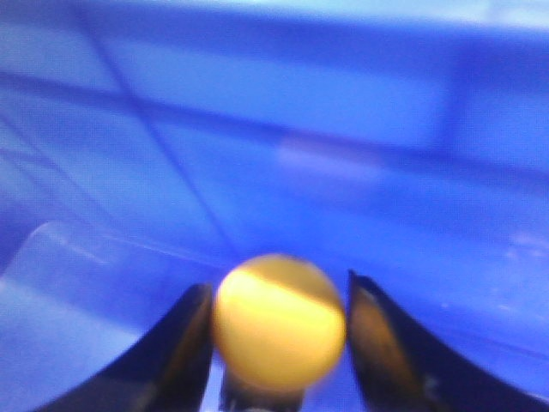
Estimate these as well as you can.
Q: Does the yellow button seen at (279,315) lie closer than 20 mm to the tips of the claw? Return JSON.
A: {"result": true}
